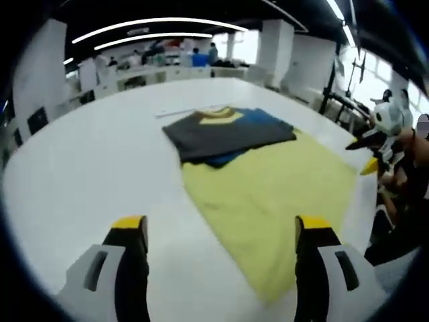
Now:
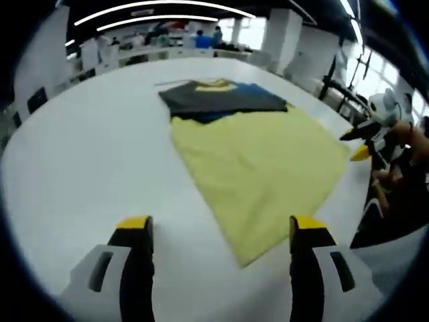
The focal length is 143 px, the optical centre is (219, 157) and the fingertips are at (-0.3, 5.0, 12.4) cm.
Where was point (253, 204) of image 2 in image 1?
[273, 252]
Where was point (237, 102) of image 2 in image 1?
[247, 137]
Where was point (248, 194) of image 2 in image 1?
[268, 243]
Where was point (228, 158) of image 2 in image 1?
[246, 208]
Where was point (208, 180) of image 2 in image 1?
[229, 236]
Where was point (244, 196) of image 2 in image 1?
[265, 246]
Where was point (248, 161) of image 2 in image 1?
[264, 206]
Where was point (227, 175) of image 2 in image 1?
[247, 227]
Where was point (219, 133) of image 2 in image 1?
[232, 177]
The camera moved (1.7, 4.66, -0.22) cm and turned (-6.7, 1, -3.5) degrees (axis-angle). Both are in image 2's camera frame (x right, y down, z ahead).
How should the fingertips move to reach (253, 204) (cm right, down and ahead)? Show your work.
Same point in image 1: (273, 252)
Lens distortion: too large to triangulate
Estimated depth ≈ 14.3 cm
Right of the camera ≈ 3.6 cm
Down from the camera ≈ 4.9 cm
From the fingertips = (right, down, depth) − fingertips = (3.6, 4.9, 14.3) − (-0.3, 5.0, 12.4) = (3.9, -0.1, 1.9) cm
Would the fingertips close on that exact spot? no
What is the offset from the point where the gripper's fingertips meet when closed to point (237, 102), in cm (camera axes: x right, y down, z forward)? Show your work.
Same point in image 1: (247, 137)
Lens distortion: too large to triangulate
Estimated depth ≈ 30.5 cm
Right of the camera ≈ 4.0 cm
Down from the camera ≈ -12.4 cm
From the fingertips = (right, down, depth) − fingertips = (4.0, -12.4, 30.5) − (-0.3, 5.0, 12.4) = (4.3, -17.4, 18.1) cm
Would the fingertips close on that exact spot? no
